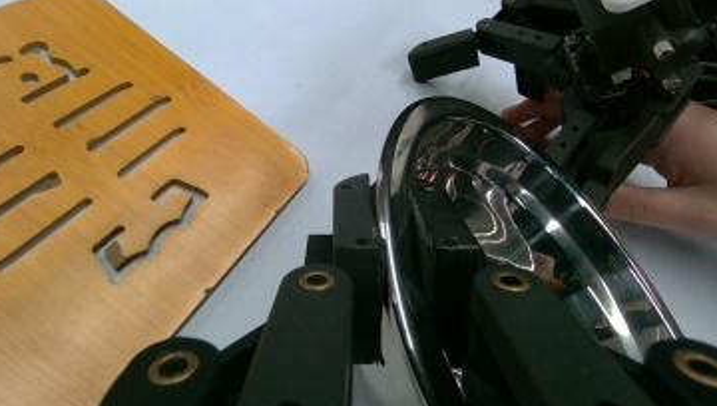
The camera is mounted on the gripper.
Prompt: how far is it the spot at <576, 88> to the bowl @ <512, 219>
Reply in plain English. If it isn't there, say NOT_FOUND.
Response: Going straight from the spot at <576, 88> to the bowl @ <512, 219> covers 7.8 centimetres.

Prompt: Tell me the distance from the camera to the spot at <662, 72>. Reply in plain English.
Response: The range from the camera to the spot at <662, 72> is 17.4 centimetres.

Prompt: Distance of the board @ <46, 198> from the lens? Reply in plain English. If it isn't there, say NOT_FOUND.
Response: The board @ <46, 198> is at a depth of 14.3 centimetres.

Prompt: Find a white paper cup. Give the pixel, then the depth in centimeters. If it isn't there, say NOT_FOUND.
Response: NOT_FOUND

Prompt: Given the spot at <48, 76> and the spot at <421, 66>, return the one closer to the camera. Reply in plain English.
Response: Looking at the spot at <48, 76> and the spot at <421, 66>, the camera sits closer to the spot at <48, 76>.

